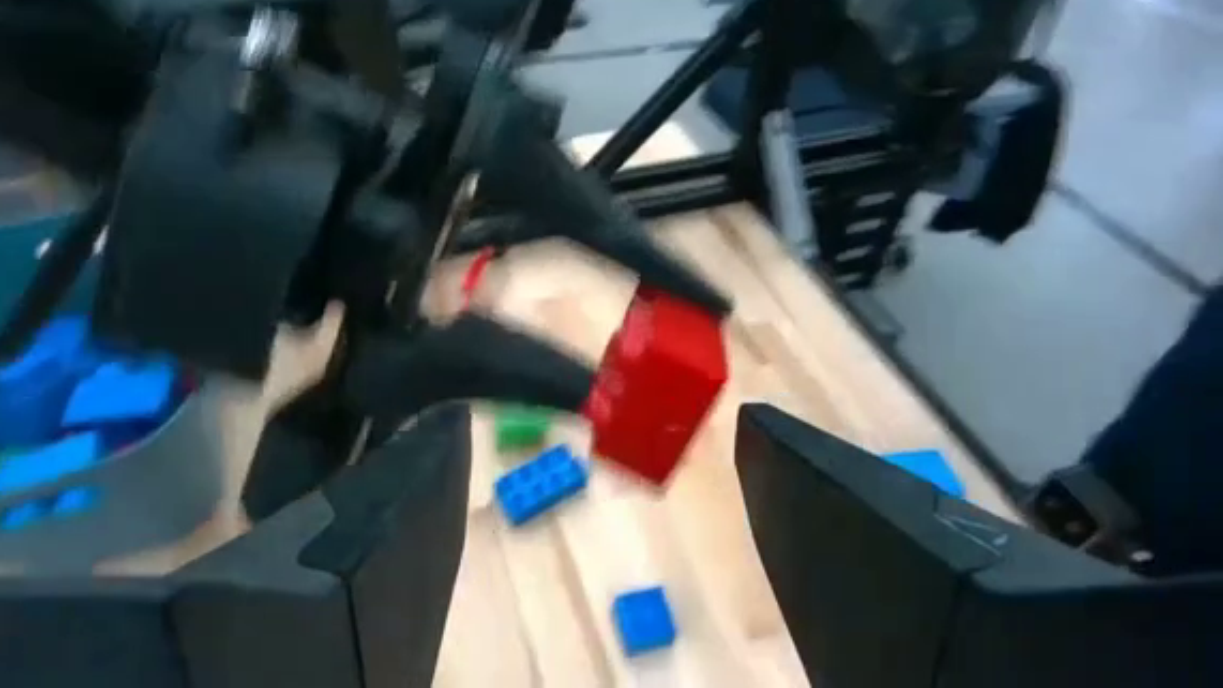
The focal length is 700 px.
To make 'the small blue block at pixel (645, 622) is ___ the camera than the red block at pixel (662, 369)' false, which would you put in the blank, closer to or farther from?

Closer to

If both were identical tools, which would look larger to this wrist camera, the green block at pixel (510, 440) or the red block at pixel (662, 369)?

The red block

